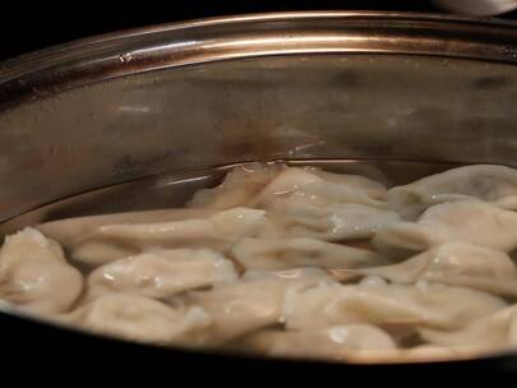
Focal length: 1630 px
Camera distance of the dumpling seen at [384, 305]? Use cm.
55.4 centimetres
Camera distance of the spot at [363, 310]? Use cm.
55.4 centimetres
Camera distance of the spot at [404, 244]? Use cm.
61.5 centimetres
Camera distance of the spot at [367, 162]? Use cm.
69.0 centimetres
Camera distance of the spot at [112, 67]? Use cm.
66.2 centimetres
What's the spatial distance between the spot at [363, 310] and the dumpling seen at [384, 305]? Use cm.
0.8 centimetres
